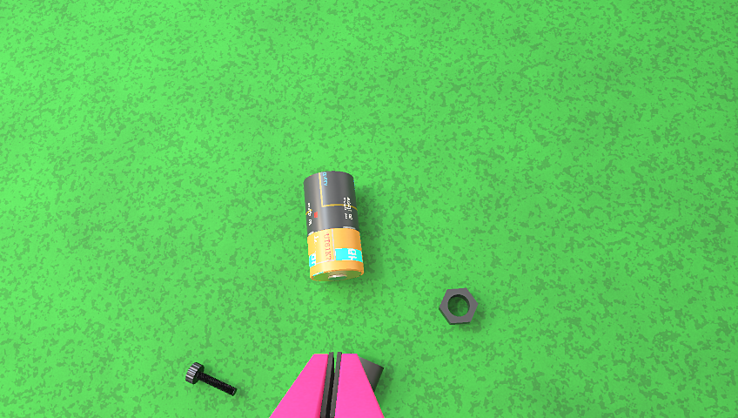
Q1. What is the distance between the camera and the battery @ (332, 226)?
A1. Looks like 241 millimetres.

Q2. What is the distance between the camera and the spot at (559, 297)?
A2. Looks like 248 millimetres.

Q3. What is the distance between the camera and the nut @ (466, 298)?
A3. Looks like 243 millimetres.

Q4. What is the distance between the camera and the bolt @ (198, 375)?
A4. Looks like 243 millimetres.

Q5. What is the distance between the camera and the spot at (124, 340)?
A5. Looks like 258 millimetres.

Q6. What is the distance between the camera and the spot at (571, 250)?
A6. Looks like 255 millimetres.

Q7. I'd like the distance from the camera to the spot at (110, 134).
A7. Roughly 296 millimetres.

